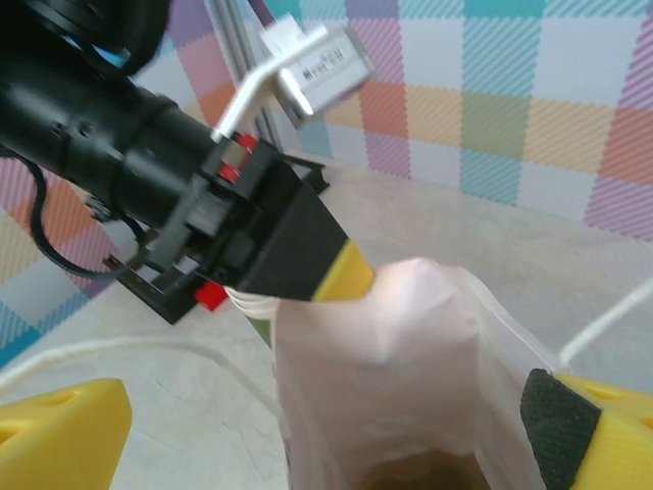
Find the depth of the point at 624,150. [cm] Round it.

~45 cm

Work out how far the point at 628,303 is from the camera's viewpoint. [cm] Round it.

~44 cm

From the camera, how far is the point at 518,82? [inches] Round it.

~19 in

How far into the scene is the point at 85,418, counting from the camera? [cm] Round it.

~8 cm

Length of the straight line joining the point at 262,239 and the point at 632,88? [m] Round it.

~0.44 m

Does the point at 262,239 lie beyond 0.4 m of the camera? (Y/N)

N

